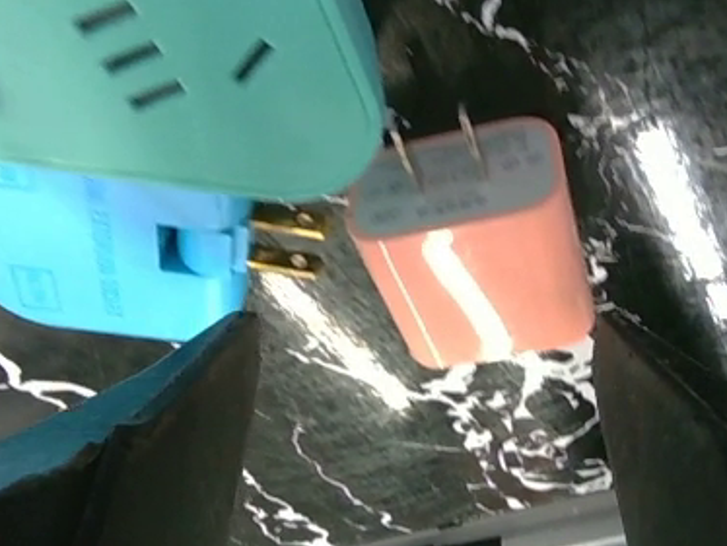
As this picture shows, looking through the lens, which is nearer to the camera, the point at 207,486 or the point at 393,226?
the point at 207,486

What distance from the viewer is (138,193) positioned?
5.85 inches

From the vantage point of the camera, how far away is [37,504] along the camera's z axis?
71 millimetres

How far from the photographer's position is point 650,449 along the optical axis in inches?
4.32

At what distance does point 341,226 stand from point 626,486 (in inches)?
3.31

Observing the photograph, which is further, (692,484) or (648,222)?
(648,222)

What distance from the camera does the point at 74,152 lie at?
4.44 inches

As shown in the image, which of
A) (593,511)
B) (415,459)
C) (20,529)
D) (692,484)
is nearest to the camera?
(20,529)

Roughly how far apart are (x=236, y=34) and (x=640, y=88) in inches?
3.17

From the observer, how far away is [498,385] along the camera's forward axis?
0.221 meters

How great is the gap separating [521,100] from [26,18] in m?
0.088

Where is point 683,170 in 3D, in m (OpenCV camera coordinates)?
(0.068, -0.022, 0.155)

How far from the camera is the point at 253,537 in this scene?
31.2 cm

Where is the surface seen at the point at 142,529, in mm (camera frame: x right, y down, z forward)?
(-26, 30, 95)

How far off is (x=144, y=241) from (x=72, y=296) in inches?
1.04

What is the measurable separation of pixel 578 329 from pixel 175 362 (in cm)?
8.1

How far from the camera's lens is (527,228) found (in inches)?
5.29

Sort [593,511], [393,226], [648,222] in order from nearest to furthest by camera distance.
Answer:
1. [393,226]
2. [648,222]
3. [593,511]

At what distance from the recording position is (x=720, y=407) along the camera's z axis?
0.094m

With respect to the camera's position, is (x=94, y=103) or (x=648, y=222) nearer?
(x=94, y=103)

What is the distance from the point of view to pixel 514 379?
0.718ft

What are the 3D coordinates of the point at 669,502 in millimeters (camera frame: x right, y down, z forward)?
(42, 31, 101)

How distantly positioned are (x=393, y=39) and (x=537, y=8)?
0.087 ft
